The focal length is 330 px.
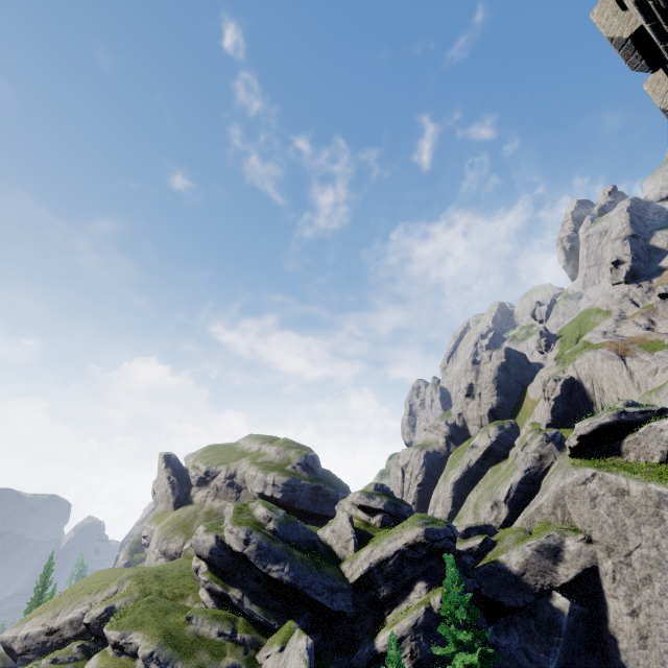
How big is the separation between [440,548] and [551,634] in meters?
11.6

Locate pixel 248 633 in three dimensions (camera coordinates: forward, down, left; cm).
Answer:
(3098, 2774, 789)

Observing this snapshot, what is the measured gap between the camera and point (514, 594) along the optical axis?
32312 mm

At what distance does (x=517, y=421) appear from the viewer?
72562 millimetres

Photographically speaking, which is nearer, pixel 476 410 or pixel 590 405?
pixel 590 405

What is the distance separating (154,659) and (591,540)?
133 ft

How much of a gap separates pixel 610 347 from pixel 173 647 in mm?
74199

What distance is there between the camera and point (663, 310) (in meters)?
65.2

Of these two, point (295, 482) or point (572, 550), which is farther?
point (295, 482)

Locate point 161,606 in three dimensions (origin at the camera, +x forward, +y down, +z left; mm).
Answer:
(33188, 27120, 17164)

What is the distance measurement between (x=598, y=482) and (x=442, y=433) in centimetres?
4880

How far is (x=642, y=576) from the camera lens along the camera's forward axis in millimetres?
27672

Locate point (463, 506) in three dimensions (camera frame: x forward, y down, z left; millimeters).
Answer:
(61688, 31904, -24000)

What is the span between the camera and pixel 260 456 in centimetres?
6881

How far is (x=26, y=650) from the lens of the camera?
38000 millimetres

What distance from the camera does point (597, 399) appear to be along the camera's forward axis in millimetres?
56000

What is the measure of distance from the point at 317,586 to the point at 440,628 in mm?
12388

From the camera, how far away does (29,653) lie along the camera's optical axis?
1491 inches

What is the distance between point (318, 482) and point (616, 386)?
53095 mm

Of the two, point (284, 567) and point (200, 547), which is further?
point (200, 547)

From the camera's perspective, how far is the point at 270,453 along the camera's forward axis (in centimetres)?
6962

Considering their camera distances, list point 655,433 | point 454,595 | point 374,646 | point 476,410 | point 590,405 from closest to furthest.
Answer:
point 454,595 → point 374,646 → point 655,433 → point 590,405 → point 476,410

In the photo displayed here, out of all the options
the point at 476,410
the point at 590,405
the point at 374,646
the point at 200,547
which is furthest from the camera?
the point at 476,410
